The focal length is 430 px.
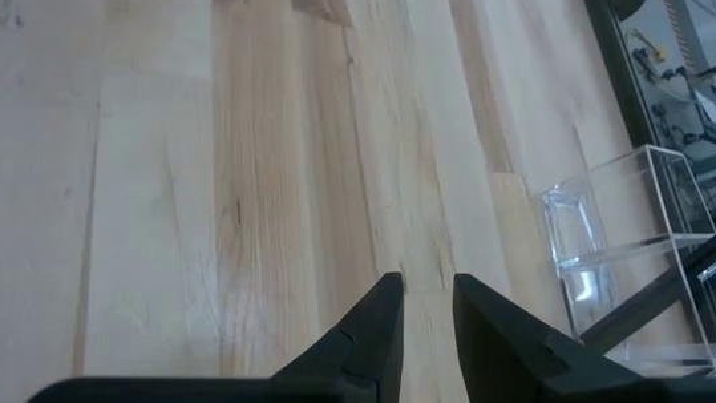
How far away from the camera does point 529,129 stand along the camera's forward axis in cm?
33.0

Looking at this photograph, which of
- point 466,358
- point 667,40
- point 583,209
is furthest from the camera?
point 667,40

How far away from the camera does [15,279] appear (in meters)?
0.147

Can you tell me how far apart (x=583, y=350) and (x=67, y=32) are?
0.697 ft

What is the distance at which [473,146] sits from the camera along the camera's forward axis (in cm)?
28.8

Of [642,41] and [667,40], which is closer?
[642,41]

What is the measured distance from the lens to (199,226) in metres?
0.182

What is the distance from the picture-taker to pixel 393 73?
0.891 ft

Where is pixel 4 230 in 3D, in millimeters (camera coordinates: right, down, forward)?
(-117, 10, 150)

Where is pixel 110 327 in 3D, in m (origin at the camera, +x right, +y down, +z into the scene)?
(-0.086, 0.044, 0.155)

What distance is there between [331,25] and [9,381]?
0.220 meters

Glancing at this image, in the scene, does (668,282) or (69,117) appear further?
(668,282)

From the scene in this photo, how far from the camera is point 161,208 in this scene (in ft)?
0.580

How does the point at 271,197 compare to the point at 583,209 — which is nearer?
the point at 271,197

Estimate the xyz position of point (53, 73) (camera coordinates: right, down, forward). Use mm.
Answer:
(-117, -49, 174)

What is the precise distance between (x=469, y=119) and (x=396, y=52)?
67 mm

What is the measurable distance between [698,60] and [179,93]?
13.219ft

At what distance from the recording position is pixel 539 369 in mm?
59

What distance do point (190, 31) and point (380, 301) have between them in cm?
18.0

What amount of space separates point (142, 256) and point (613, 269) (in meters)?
0.327

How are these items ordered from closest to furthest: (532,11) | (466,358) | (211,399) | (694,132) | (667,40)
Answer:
(211,399)
(466,358)
(532,11)
(694,132)
(667,40)

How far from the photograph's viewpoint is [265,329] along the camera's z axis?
0.181 metres

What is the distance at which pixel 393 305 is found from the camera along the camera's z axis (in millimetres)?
84
